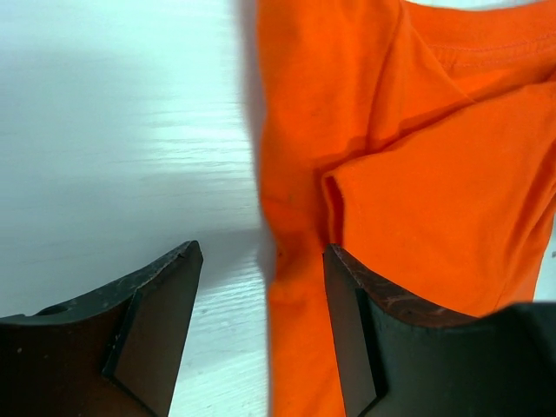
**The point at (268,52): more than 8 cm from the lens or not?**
Yes.

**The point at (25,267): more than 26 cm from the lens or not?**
No.

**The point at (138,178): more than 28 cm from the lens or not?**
No.

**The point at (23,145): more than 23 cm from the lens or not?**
No.

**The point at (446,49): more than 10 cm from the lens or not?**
Yes.

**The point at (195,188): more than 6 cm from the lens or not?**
Yes.

